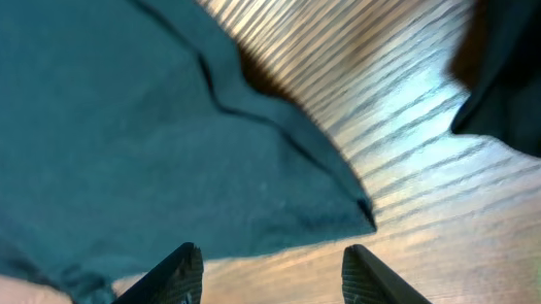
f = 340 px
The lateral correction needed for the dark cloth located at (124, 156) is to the left.
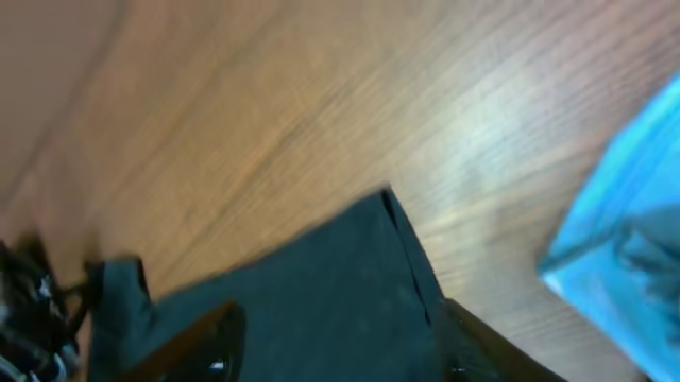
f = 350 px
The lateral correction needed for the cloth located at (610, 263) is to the right.
